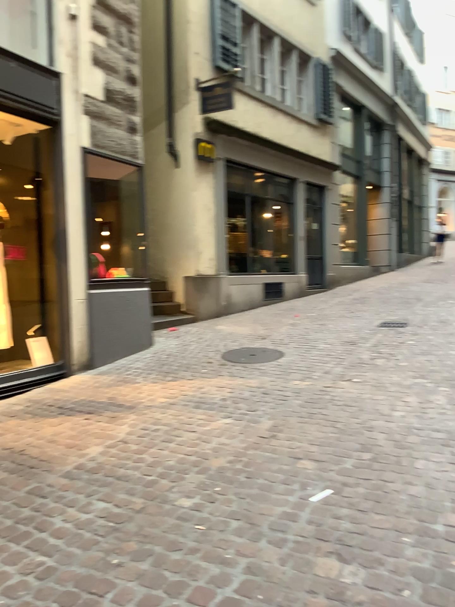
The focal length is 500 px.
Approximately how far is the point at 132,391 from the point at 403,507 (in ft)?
9.00

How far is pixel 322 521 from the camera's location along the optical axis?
227cm

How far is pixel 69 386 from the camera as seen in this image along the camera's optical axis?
4.77 meters

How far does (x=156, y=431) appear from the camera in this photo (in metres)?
3.52

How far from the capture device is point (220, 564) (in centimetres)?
204

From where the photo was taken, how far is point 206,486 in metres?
2.69

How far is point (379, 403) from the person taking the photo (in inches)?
147

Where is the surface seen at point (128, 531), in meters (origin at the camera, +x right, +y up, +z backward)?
(-0.46, -1.08, -2.32)

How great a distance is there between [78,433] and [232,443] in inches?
44.6

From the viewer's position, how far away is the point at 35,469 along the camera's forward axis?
120 inches

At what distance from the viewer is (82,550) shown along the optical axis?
7.24 feet

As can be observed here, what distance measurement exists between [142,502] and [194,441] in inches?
30.9

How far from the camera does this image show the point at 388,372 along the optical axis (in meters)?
4.51

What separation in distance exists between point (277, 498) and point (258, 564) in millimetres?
518

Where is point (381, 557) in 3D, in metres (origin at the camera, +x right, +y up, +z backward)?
(0.61, -1.03, -1.99)

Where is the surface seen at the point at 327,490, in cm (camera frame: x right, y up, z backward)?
(51, -98, -254)
